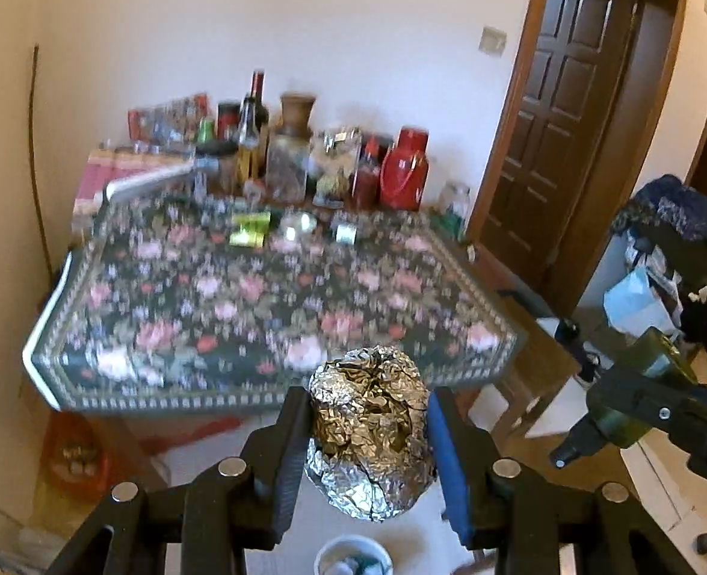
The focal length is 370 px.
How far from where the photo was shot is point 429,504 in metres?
1.002

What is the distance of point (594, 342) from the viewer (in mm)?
1643

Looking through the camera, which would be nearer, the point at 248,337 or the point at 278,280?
the point at 248,337

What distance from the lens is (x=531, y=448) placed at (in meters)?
0.699

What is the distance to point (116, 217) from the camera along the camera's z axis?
0.618 m

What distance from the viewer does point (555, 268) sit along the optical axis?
6.276 feet

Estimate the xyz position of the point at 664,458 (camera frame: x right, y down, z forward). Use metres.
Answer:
(1.430, 0.770, 1.119)

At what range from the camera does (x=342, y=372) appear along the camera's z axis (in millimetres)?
127

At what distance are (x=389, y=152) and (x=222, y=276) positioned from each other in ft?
1.597

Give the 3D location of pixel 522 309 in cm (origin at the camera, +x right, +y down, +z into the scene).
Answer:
(53.7, 6.5, 109.7)

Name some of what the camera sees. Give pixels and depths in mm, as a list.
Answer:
- crumpled foil ball (367, 428): 112 mm
- tabletop (273, 303): 544 mm

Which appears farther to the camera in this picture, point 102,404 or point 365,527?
point 365,527

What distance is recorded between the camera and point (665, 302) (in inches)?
43.67

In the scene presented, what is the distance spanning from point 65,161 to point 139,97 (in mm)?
330

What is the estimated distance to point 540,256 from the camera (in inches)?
78.91

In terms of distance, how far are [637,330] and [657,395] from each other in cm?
156.9

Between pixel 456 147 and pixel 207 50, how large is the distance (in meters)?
0.847
